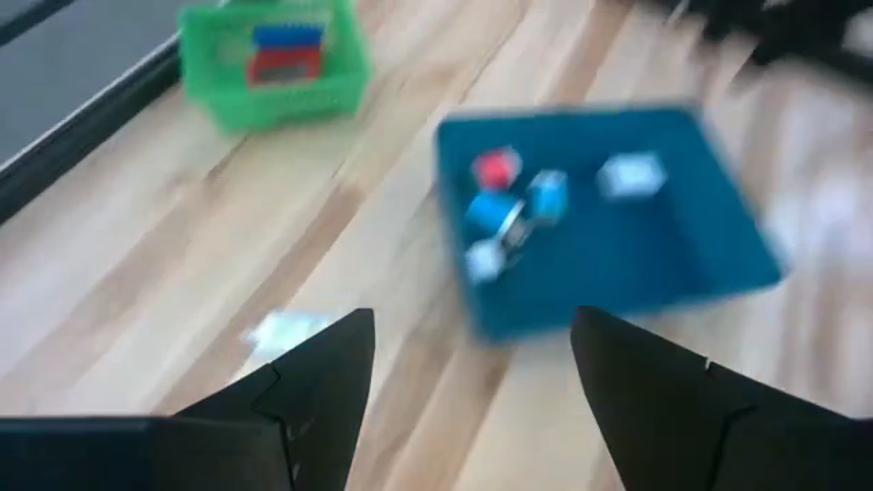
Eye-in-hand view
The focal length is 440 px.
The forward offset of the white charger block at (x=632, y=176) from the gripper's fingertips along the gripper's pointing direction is 33 centimeters.
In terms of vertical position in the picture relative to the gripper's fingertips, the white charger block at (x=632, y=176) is further up.
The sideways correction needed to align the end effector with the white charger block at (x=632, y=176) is 17 centimeters right.
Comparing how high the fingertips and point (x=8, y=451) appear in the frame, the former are higher.
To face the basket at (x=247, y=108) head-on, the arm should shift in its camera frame up.
